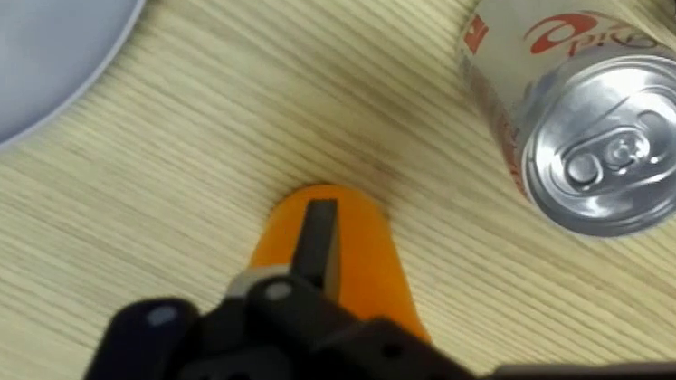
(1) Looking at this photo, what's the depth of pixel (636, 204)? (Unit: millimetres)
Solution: 174
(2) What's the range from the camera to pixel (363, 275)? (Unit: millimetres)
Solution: 219
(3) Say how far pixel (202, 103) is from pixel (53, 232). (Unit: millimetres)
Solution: 94
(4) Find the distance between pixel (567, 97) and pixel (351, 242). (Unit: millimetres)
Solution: 102
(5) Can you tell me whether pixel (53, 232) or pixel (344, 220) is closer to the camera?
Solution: pixel (344, 220)
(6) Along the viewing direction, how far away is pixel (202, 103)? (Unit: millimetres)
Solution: 278
